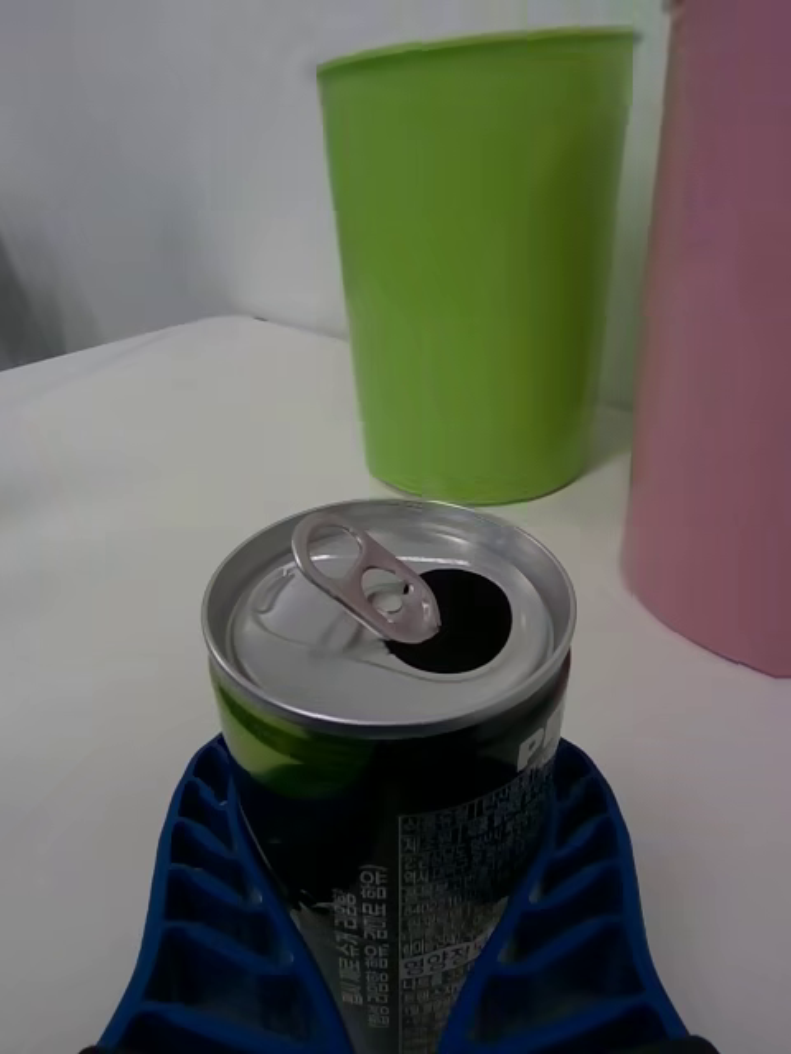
width across the lime green bin at pixel <477, 224>: 14 cm
the lime green bin at pixel <477, 224> span: 22 cm
nearer of the lime green bin at pixel <477, 224> and the pink bin at pixel <709, 514>: the pink bin
